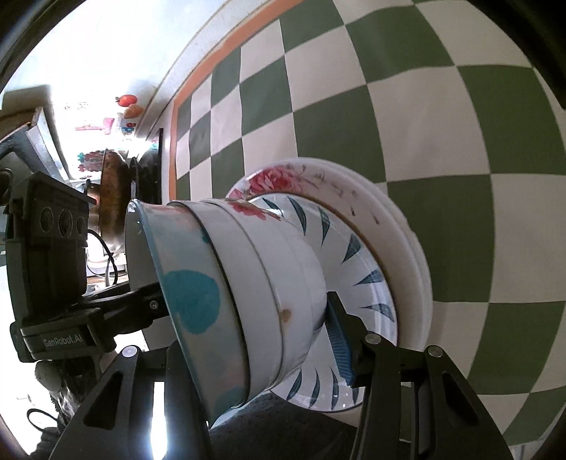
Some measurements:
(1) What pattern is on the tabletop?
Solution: Green and white checks
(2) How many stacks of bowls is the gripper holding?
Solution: The gripper is holding one stack of bowls.
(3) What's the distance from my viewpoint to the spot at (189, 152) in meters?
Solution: Roughly 0.329 m from the viewpoint.
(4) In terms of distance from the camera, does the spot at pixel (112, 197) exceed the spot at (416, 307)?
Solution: yep
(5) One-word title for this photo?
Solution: Stacking
